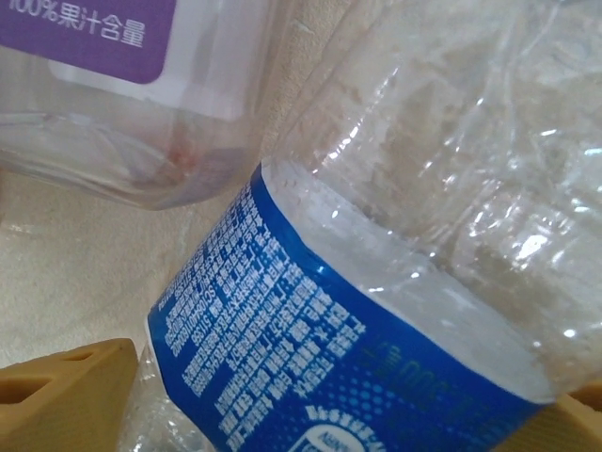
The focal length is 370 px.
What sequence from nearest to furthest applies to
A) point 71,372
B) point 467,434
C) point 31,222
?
point 467,434
point 71,372
point 31,222

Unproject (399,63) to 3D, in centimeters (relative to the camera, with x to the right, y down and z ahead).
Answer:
(2.2, -3.6, 8.2)

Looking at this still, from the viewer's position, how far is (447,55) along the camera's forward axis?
0.08m

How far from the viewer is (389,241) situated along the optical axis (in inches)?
1.90

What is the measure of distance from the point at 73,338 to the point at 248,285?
0.269 feet

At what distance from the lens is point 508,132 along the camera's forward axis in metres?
0.08

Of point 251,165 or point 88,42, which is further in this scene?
point 251,165

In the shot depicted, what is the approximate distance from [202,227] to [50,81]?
50mm

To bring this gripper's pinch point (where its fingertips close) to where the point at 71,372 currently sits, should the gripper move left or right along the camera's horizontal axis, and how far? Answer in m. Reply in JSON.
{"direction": "left", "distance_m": 0.046}

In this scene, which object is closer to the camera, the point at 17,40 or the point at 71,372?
the point at 17,40

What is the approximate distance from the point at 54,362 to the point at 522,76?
0.12 metres

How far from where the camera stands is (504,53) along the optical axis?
3.11 inches

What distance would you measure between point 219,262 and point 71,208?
6.3 cm

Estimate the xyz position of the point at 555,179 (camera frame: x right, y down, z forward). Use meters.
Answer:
(0.052, -0.009, 0.075)

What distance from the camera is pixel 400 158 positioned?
81 millimetres

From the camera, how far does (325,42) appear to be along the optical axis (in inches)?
3.29

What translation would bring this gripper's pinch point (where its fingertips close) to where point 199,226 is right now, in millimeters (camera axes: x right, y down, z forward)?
(-26, -33, 2)

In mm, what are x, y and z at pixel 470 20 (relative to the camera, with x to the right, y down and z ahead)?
(37, -44, 79)

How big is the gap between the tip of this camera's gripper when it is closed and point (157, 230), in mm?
50

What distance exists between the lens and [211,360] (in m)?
0.06

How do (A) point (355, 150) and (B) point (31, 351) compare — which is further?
(B) point (31, 351)

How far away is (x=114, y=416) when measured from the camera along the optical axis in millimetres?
82

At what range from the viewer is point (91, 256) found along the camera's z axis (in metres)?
0.10

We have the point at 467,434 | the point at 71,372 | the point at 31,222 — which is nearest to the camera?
the point at 467,434

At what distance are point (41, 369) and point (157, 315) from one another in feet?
0.10
